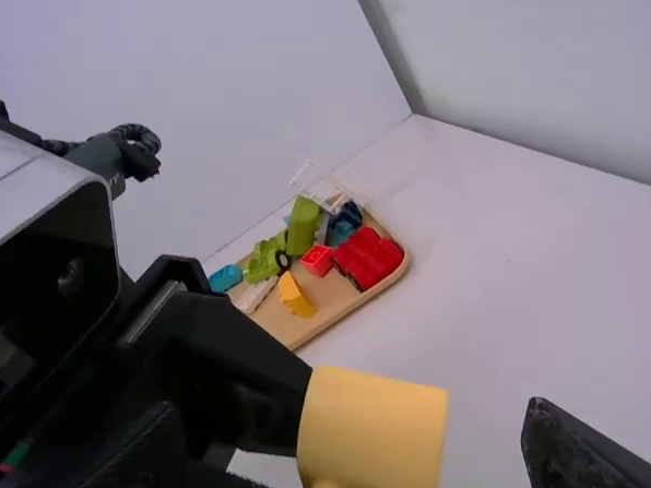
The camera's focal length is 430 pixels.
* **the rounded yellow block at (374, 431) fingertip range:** 0.6 centimetres
